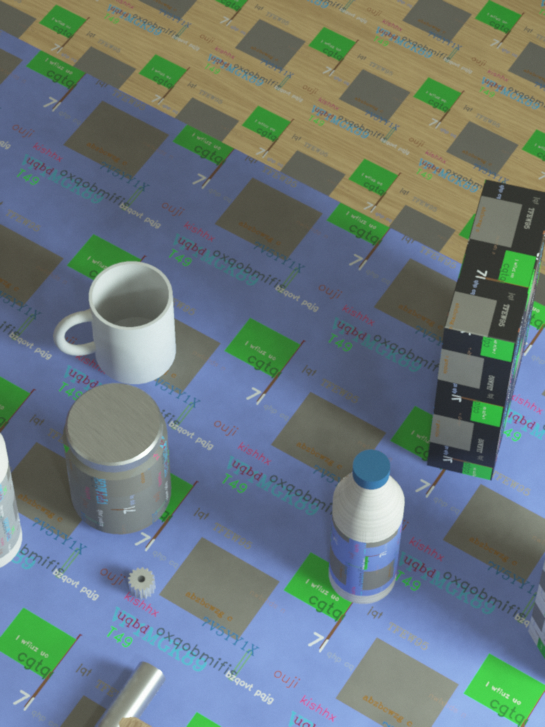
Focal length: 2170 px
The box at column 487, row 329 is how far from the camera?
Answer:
1.77 metres
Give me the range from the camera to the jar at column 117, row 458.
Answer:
1.82 metres
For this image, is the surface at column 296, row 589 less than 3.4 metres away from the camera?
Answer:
Yes
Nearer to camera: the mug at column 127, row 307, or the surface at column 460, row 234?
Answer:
The mug at column 127, row 307
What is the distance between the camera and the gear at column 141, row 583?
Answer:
1.87 metres
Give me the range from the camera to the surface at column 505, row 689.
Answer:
1.84 metres
